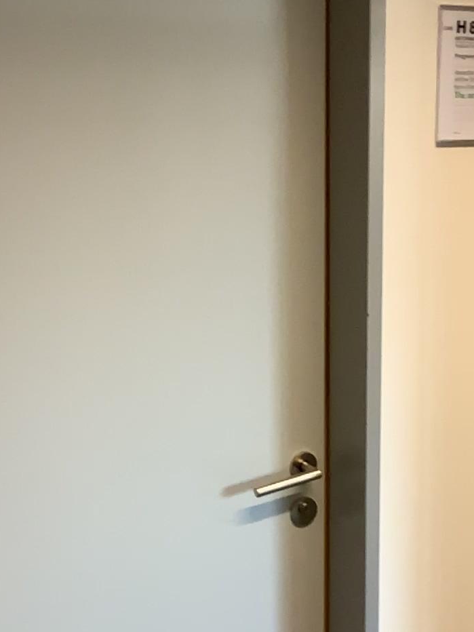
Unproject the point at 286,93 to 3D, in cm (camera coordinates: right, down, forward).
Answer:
(8, -36, 178)

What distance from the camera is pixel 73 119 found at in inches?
65.0

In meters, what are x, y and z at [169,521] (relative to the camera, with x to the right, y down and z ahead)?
(-0.11, 0.35, 1.83)

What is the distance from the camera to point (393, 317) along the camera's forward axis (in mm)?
1793

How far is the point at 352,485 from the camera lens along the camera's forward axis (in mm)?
1841

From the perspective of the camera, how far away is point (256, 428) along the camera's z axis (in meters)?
1.88

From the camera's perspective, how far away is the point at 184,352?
5.87ft

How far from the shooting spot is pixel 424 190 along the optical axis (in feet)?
5.79

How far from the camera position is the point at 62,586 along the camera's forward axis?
1.78 metres

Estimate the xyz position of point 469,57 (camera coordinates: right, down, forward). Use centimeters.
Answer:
(38, -42, 175)

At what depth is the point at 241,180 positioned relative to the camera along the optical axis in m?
1.78

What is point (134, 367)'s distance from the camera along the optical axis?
5.77 feet
